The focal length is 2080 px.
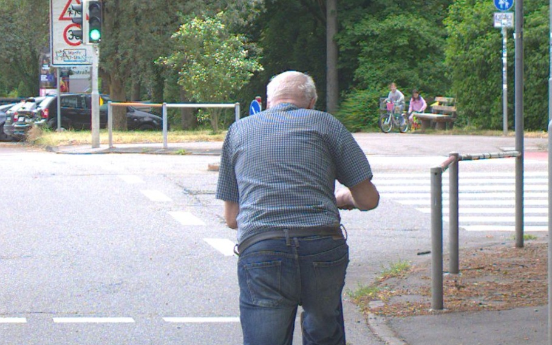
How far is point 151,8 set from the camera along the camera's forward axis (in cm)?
4998

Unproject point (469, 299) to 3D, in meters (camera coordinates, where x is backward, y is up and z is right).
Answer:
(-14.95, -0.90, 1.38)

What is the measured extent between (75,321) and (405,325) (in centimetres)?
218

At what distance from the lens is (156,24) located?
2054 inches

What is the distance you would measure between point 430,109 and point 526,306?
135ft

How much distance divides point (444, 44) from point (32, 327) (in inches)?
1853

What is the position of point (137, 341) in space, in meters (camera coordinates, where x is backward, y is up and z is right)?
(-12.77, -1.03, -0.85)

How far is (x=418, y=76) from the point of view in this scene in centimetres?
5935

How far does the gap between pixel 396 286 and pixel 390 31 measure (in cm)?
4453

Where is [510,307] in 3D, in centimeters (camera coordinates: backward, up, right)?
(-1440, -92, 161)

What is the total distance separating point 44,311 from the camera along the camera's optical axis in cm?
1411

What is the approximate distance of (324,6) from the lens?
63.5 metres

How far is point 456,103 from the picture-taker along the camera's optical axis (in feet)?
192

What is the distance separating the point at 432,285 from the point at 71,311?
3.19 metres

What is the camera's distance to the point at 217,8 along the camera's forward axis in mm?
50915

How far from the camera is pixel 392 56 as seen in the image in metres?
60.4

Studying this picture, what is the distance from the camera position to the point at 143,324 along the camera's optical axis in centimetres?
1355
